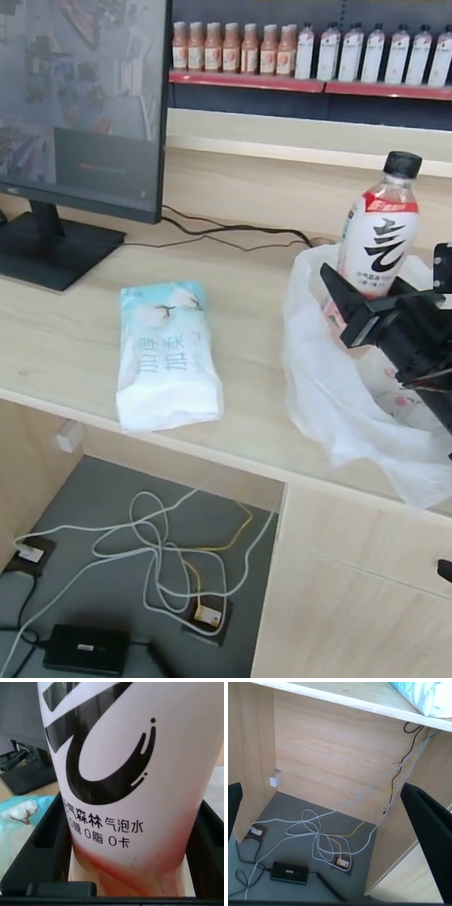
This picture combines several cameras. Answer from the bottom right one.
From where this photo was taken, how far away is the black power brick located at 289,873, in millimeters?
1095 mm
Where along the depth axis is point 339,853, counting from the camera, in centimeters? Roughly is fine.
125 cm
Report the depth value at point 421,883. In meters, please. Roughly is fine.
0.88 m
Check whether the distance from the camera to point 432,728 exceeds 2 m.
no
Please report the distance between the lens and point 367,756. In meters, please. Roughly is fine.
1.09 m
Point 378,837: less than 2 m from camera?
yes
